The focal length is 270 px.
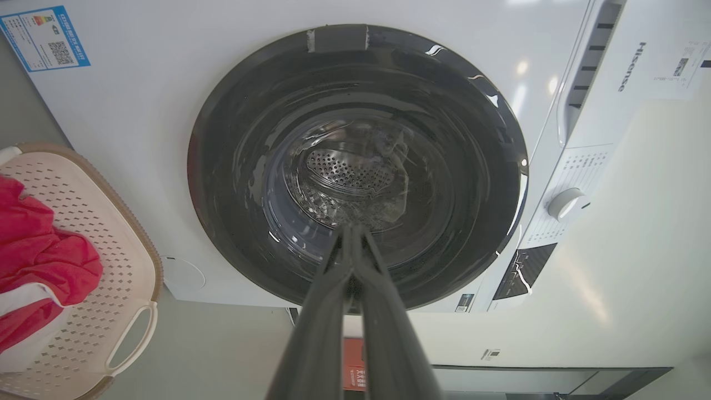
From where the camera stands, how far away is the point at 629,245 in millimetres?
630

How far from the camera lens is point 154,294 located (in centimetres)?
45.5

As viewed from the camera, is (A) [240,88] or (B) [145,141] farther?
(B) [145,141]

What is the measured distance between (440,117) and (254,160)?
26.9 centimetres

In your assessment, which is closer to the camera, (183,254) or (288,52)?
(288,52)

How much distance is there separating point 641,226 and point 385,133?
25.67 inches

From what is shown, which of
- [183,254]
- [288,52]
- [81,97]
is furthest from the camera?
[183,254]

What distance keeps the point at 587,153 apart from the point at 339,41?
39.2 centimetres

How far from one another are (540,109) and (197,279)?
0.71 m

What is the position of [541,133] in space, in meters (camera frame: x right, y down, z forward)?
(0.264, -0.111, 0.379)

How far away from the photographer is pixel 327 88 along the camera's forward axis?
1.104ft

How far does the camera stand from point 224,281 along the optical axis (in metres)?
0.60

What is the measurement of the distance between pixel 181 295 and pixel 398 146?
2.007 ft

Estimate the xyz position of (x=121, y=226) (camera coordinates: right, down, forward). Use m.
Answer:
(-0.360, 0.023, 0.412)

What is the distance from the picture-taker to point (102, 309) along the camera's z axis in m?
0.43

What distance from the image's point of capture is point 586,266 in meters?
0.70

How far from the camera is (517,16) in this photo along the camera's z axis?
29.2 centimetres

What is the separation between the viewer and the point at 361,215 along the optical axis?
0.52m

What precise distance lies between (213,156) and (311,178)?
0.510 ft

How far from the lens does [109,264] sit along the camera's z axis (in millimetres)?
450

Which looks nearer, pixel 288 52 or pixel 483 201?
pixel 288 52

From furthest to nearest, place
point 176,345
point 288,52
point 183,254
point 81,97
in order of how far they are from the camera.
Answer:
point 176,345 > point 183,254 > point 81,97 > point 288,52

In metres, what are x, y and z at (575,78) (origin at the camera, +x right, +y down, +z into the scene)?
(0.276, -0.167, 0.329)
